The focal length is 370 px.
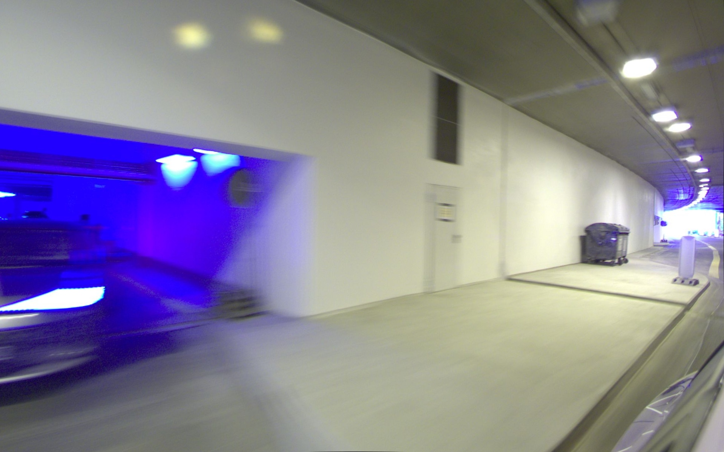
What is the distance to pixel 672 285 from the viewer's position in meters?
8.61

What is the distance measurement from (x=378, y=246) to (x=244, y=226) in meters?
2.38

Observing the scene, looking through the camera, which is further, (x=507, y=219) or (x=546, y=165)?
(x=546, y=165)

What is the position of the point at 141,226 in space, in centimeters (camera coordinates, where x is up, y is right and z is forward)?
(-14, -622, 1081)

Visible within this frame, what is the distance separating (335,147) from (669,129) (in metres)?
12.2

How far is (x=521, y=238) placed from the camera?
9.96 metres

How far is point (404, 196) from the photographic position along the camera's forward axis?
6753mm

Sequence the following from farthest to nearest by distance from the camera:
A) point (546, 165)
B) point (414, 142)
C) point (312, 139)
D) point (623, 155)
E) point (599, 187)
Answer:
1. point (623, 155)
2. point (599, 187)
3. point (546, 165)
4. point (414, 142)
5. point (312, 139)

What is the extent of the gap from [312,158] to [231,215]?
2451 millimetres

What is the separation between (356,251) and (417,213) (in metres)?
1.66

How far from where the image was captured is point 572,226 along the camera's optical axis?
12.8m

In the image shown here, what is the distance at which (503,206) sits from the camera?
9.27m

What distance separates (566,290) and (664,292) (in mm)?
2094

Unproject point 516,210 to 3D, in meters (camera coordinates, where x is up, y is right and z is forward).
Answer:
(0.28, 4.16, 9.76)

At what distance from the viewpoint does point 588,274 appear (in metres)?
9.91

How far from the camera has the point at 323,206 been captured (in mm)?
5481

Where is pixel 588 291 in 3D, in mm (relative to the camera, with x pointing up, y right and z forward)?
(-1342, 4610, 7458)

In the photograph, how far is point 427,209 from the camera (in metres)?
7.17

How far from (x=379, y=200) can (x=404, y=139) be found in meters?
1.23

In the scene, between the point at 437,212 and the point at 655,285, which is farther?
the point at 655,285

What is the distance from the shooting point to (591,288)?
813cm

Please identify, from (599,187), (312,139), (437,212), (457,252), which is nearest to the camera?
(312,139)
